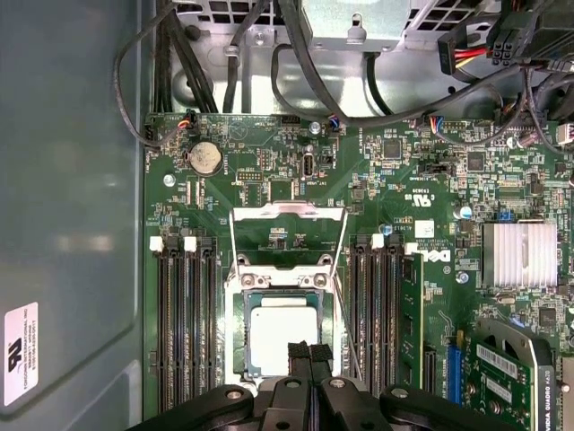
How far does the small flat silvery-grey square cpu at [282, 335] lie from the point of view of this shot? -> Close to 22.4cm.
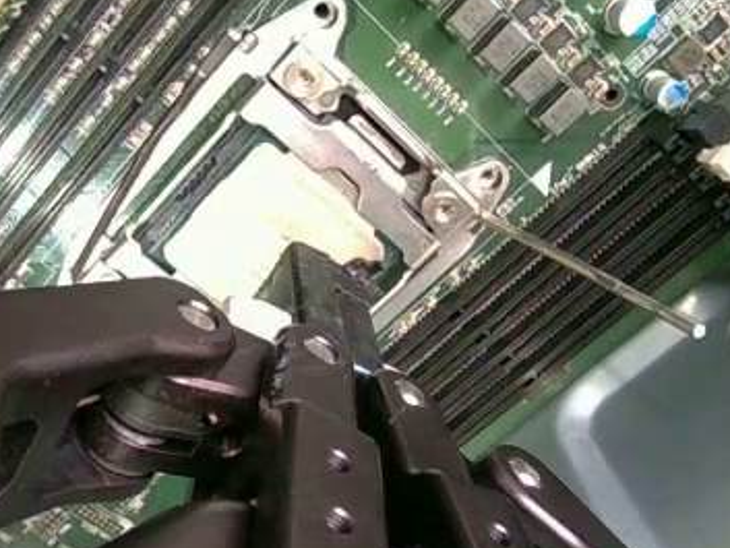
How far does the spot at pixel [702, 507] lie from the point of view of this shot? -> Close to 18.7cm.
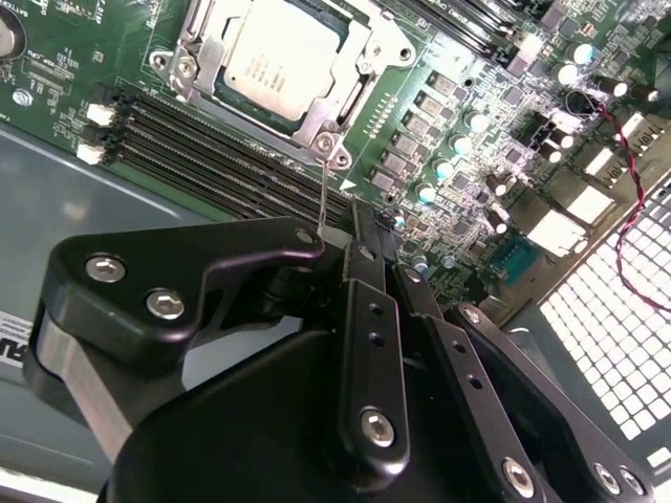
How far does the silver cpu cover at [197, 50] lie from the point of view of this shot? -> Close to 17.8cm.
